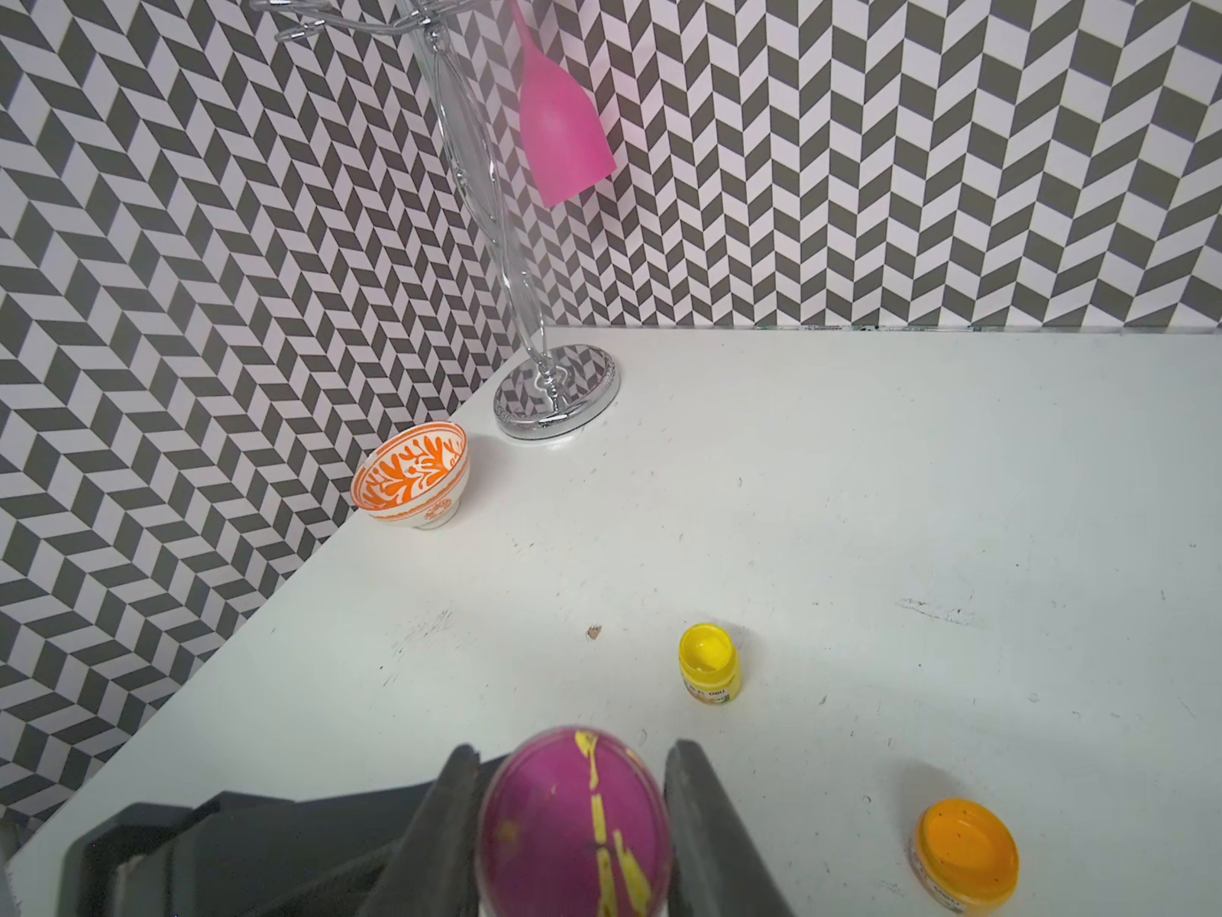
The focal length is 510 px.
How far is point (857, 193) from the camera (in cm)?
44.6
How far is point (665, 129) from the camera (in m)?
0.499
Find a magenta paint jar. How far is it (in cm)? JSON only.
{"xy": [575, 827], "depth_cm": 7.5}
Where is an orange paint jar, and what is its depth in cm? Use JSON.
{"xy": [964, 853], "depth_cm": 20.1}
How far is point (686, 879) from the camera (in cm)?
7.4
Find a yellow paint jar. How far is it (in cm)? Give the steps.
Position in the image: (708, 662)
Edges: (681, 669), (738, 658)
Span in pixels = √((738 − 681)² + (669 − 658)²) = 58 px
Real span ≈ 3.1 cm
Distance from the camera = focal length × real span / span in pixels = 510 × 3.1 / 58 = 27.3 cm
